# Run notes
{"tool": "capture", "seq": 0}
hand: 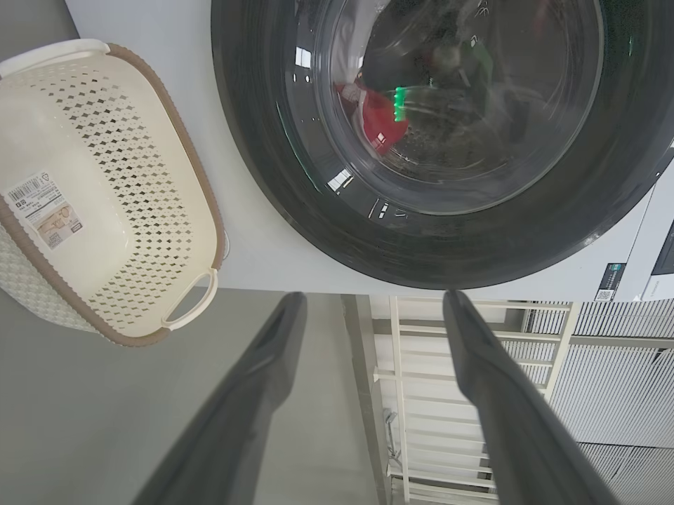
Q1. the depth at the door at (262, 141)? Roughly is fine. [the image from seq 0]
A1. around 40 cm

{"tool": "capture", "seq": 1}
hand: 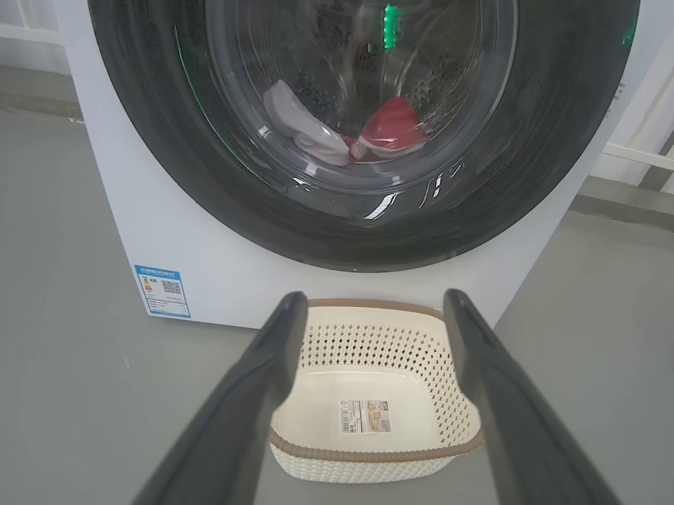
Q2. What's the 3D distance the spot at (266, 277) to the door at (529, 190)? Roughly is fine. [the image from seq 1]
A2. around 36 cm

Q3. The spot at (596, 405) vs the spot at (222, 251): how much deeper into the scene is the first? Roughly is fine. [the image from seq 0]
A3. around 120 cm

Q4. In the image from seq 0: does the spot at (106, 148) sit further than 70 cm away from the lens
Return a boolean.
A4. false

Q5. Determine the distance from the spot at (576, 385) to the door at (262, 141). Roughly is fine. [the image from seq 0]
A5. around 208 cm

